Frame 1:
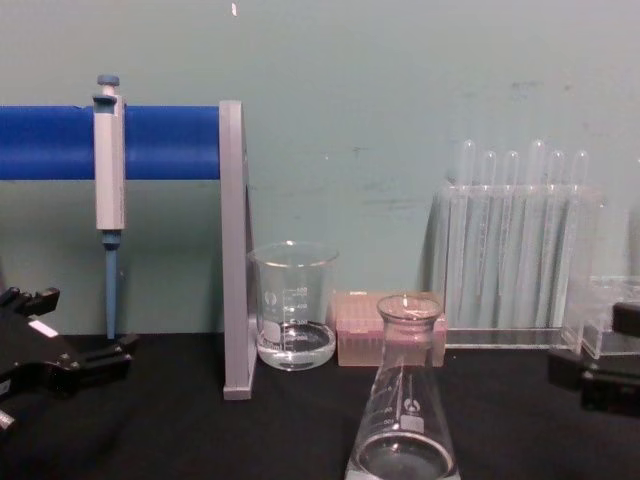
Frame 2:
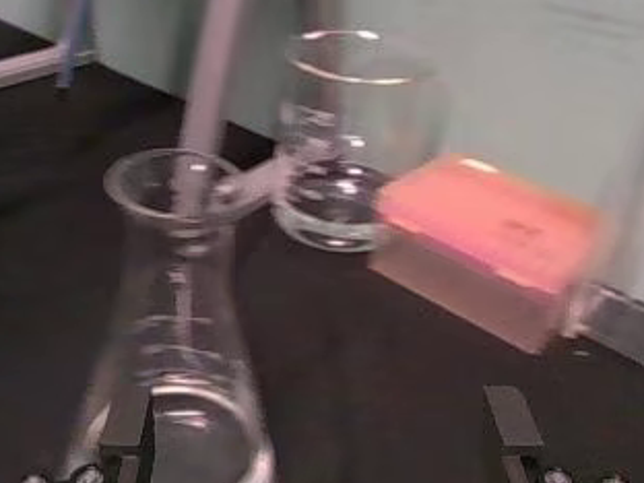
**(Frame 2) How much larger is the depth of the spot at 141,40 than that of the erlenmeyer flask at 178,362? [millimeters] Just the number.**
416

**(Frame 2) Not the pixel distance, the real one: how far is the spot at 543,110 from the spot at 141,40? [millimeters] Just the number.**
370

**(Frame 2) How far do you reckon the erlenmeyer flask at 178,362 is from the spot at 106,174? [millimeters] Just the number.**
312

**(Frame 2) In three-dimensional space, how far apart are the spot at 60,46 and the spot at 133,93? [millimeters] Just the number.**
103

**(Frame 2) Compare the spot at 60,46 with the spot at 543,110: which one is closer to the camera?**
spot at 543,110

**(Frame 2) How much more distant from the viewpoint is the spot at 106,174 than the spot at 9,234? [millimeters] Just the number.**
76

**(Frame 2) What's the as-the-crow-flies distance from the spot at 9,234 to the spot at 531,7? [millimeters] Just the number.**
342

